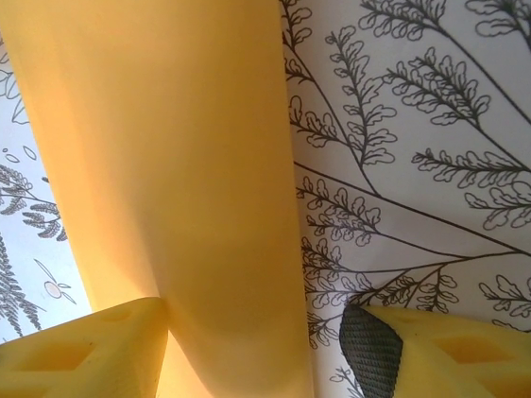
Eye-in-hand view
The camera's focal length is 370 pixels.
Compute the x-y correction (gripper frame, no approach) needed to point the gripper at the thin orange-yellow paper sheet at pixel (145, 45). 2.5 cm to the left, then 6.3 cm up.
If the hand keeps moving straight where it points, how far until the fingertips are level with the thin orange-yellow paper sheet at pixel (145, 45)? 0.7 cm.
